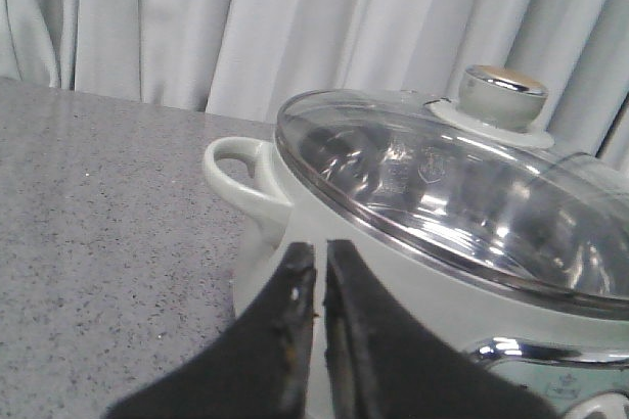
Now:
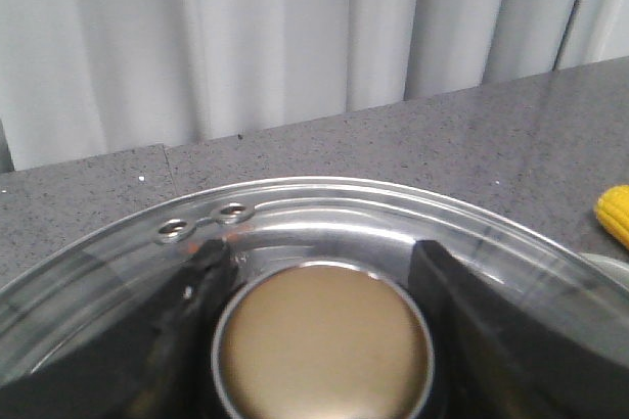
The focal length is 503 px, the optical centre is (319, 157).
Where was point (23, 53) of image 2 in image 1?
[245, 43]
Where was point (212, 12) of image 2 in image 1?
[361, 53]
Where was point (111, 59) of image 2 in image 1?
[292, 63]
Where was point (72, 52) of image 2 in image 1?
[273, 51]
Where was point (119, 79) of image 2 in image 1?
[290, 77]
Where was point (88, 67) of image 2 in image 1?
[278, 63]
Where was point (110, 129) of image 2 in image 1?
[271, 110]
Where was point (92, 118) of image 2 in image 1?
[264, 98]
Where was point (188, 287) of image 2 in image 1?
on the gripper
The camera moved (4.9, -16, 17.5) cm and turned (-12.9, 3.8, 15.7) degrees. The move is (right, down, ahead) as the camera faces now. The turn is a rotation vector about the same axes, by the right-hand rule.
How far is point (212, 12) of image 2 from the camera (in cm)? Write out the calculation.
In image 1: (361, 53)
Lens distortion: small
Without the rotation = (361, 53) rotated by (12.9, -3.8, -15.7) degrees = (282, -75)
Disparity in y = -75 - 12 = -87 px
Pixels from centre = -75 - 157 = -232 px
Depth = (focal length * move down - pixels from centre * move ahead) / disparity = (503 * (-16) - (-232) * 17.5) / (-87) = (-8048 - (-4060)) / (-87) = -3988 / (-87) = 45.8 cm
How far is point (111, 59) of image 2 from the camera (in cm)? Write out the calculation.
In image 1: (292, 63)
Lens distortion: small
Without the rotation = (292, 63) rotated by (12.9, -3.8, -15.7) degrees = (213, -44)
Disparity in y = -44 - 59 = -103 px
Pixels from centre = -44 - 157 = -201 px
Depth = (focal length * move down - pixels from centre * move ahead) / disparity = (503 * (-16) - (-201) * 17.5) / (-103) = (-8048 - (-3517.5)) / (-103) = -4530.5 / (-103) = 44.0 cm
